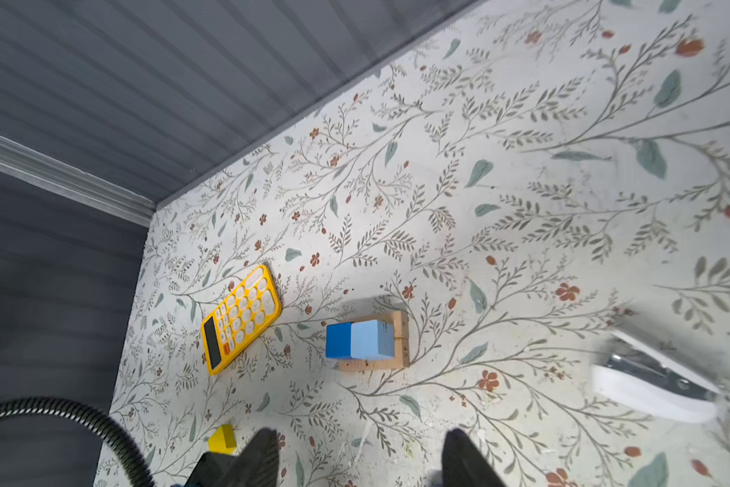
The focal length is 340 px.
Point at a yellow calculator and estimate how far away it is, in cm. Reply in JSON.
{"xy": [248, 309], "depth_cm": 46.1}
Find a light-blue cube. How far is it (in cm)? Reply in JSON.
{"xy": [373, 335], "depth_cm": 30.1}
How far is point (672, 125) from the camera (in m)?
0.255
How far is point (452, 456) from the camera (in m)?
0.089
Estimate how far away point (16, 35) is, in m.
0.457
